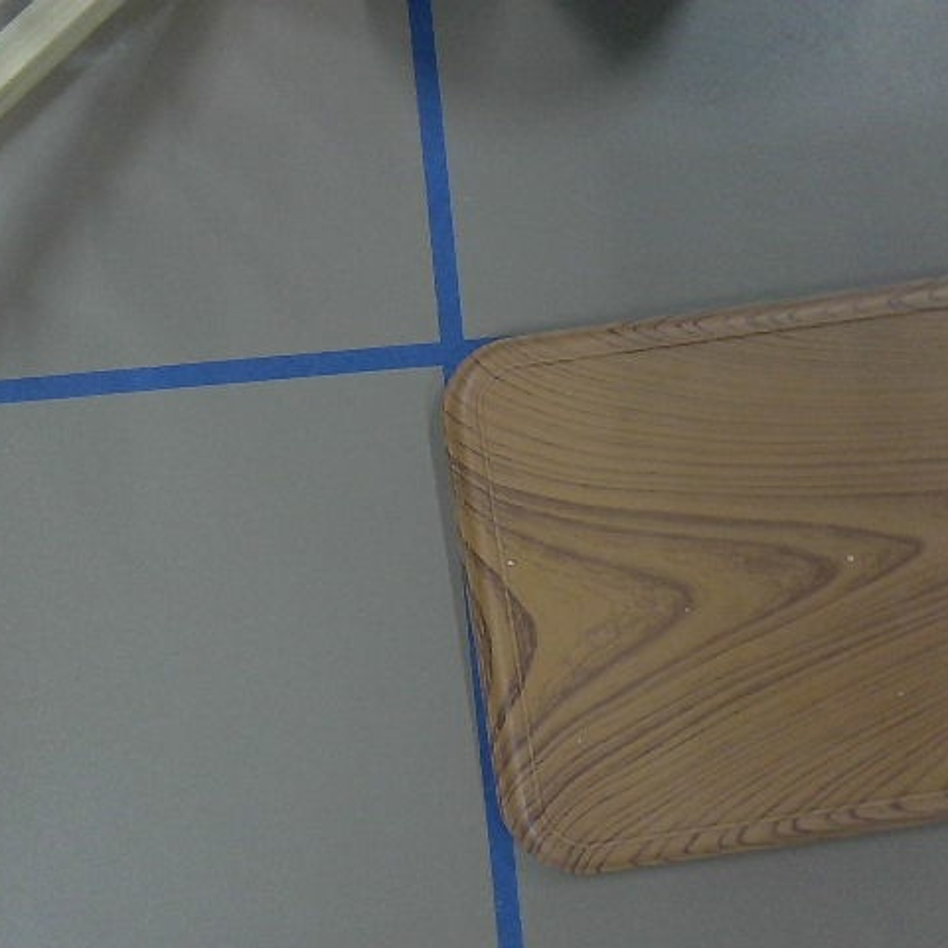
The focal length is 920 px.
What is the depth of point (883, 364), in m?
0.37
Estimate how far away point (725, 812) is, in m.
0.36
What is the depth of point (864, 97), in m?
0.39
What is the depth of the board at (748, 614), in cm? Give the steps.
Physical span ≈ 21.1 cm
Edge pixels: (708, 317), (780, 846)
Span in pixels = √((780 - 708)² + (846 - 317)²) = 534 px
Depth = focal length · physical span / span in pixels = 920 · 21.1 / 534 = 36.4 cm
